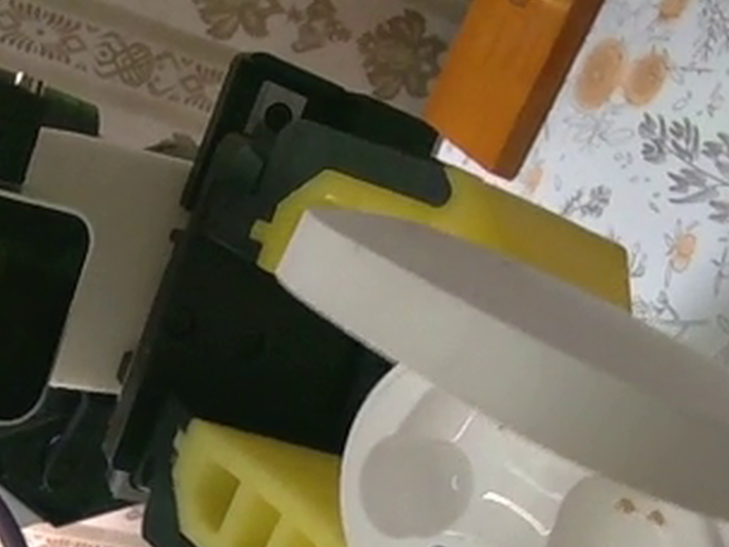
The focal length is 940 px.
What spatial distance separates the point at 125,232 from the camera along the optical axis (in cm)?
18.2

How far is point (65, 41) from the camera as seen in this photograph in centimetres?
65.6

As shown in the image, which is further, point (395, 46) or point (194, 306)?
point (395, 46)

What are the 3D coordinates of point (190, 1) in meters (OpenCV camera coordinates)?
(-0.125, -0.192, 0.676)

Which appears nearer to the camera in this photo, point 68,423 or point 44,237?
point 44,237

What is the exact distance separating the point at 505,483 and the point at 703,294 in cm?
34.1

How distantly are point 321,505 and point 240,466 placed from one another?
0.017 metres

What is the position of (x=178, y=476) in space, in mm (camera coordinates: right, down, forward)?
(-33, 36, 162)

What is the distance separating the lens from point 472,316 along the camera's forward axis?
0.266 ft

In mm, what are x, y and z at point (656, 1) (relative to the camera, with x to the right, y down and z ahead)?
(150, -140, 515)

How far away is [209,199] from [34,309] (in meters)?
0.037

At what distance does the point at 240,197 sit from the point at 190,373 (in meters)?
0.036

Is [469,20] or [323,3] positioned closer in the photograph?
[469,20]

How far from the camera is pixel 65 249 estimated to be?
0.158 m

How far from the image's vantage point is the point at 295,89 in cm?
18.8

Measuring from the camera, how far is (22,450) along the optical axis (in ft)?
0.934

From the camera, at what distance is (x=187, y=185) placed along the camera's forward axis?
0.186 metres

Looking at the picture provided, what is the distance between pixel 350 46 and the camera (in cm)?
72.6

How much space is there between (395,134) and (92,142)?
60 mm

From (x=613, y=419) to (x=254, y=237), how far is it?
98 millimetres

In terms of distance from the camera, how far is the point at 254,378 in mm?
184

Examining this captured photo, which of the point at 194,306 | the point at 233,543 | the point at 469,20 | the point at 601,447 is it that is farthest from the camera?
the point at 469,20

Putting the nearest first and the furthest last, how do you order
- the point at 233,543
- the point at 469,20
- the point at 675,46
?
1. the point at 233,543
2. the point at 675,46
3. the point at 469,20
